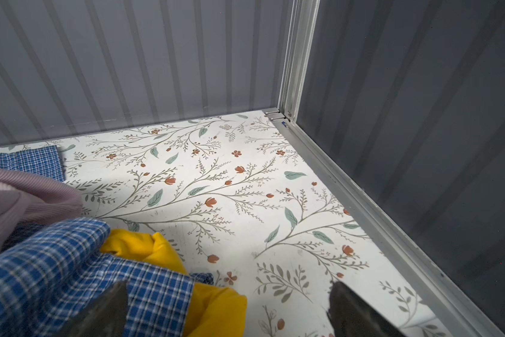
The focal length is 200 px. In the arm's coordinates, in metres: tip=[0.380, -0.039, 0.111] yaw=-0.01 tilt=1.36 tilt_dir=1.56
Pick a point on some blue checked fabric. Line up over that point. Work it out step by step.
Blue checked fabric: pixel (15, 298)
Spot straight below the gripper: (227, 326)
Gap right in the image ≈ -0.082 m
Gap up in the image ≈ -0.008 m (measured in the arm's xy plane; from this camera angle, the point appears above the landing spot)
Image right, in the arm's axes = (cos(yaw), sin(yaw)) = (cos(-0.01), sin(-0.01)) = (1.000, -0.010)
Image up, in the arm's axes = (-sin(yaw), cos(yaw)) = (0.010, 1.000)
Move = gap right × image right + gap up × image up = -0.082 × (1.000, -0.010) + (-0.008) × (0.010, 1.000) = (-0.082, -0.007) m
Target = tip + move = (0.380, -0.039) + (-0.082, -0.007) = (0.298, -0.046) m
Length of the move = √((-0.082)² + (-0.007)²) = 0.082 m
Lined up before the move (within 0.02 m)? 0.082 ≥ 0.02, so no
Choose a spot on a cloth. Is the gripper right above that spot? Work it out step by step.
Cloth: pixel (216, 313)
Spot straight below the gripper: (227, 326)
Gap right in the image ≈ -0.006 m
Gap up in the image ≈ 0.006 m
Image right, in the arm's axes = (cos(yaw), sin(yaw)) = (cos(-0.01), sin(-0.01)) = (1.000, -0.010)
Image up, in the arm's axes = (-sin(yaw), cos(yaw)) = (0.010, 1.000)
Move = gap right × image right + gap up × image up = -0.006 × (1.000, -0.010) + 0.006 × (0.010, 1.000) = (-0.006, 0.006) m
Target = tip + move = (0.380, -0.039) + (-0.006, 0.006) = (0.374, -0.033) m
Length of the move = √((-0.006)² + 0.006²) = 0.008 m
Lined up (within 0.02 m)? 0.008 < 0.02, so yes
